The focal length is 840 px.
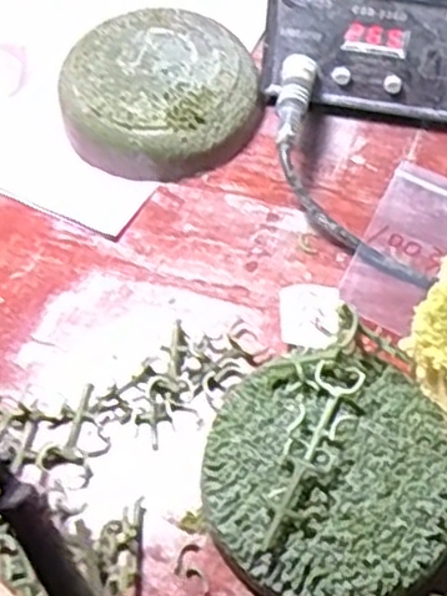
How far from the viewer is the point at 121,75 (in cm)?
43.5

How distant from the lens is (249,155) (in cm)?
45.6

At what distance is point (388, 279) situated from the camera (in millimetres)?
411

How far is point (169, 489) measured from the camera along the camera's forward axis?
367 mm

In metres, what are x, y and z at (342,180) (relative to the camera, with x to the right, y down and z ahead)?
(0.064, -0.064, 0.444)

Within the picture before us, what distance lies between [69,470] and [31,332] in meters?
0.072

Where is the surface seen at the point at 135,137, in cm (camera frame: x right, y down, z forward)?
(-4.5, -8.2, 42.4)

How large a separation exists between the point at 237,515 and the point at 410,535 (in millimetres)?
68

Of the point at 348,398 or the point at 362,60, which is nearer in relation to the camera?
the point at 348,398

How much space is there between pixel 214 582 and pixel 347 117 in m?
0.257

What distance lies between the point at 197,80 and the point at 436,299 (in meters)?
0.172

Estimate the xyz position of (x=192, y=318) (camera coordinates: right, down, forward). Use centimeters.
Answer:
(-1.4, 0.9, 40.3)

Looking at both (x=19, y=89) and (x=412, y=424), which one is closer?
(x=412, y=424)

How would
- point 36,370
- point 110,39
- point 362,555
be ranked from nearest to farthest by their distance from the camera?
point 362,555, point 36,370, point 110,39

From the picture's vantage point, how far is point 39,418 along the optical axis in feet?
1.245

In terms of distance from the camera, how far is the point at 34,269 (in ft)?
1.387

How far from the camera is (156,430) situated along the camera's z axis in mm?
380

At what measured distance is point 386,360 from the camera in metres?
0.372

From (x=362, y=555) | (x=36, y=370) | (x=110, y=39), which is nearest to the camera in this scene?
(x=362, y=555)

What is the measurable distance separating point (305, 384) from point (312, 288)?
6.5 centimetres

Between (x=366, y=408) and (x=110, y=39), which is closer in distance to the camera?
(x=366, y=408)

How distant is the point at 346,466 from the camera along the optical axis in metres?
0.344

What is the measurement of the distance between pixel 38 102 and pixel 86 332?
0.155 metres
